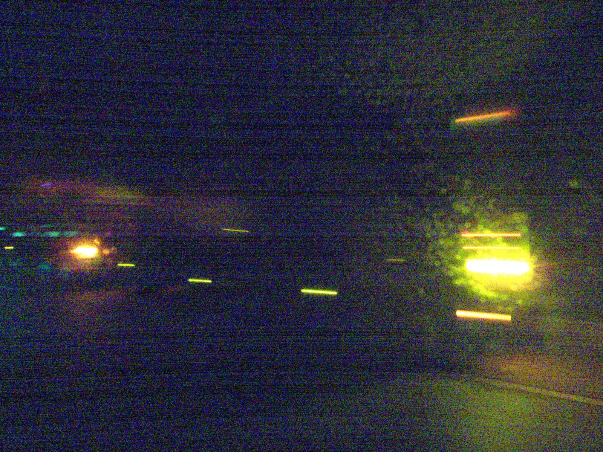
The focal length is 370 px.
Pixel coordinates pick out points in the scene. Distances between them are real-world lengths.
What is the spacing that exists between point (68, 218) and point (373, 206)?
31.9ft

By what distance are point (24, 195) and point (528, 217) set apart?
1544 centimetres

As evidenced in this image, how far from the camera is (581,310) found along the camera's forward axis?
759cm

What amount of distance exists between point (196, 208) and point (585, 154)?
43.5ft

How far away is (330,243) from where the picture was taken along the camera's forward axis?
586cm

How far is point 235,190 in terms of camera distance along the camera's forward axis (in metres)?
7.34

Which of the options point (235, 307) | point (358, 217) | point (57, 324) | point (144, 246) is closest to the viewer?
point (358, 217)

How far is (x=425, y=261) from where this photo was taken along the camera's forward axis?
486 centimetres

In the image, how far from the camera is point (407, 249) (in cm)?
495

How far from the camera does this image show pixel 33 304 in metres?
8.49

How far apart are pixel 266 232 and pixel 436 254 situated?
312 cm

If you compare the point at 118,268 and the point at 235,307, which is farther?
the point at 118,268

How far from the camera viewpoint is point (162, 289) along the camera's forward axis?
864cm

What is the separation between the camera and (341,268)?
573 centimetres

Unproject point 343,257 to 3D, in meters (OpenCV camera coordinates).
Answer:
(0.66, 0.46, 5.64)

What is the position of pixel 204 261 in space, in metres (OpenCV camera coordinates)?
(-2.33, 0.82, 8.97)

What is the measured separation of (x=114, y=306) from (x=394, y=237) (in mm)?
6288

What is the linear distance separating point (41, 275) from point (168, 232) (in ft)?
23.6

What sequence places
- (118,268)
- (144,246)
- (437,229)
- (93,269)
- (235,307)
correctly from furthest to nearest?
(118,268), (93,269), (144,246), (235,307), (437,229)

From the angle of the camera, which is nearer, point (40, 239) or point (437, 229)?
point (437, 229)

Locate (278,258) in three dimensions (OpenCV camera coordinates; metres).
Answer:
(-0.41, 0.56, 6.68)

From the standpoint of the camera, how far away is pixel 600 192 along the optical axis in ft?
36.4

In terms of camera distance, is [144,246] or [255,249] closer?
[255,249]
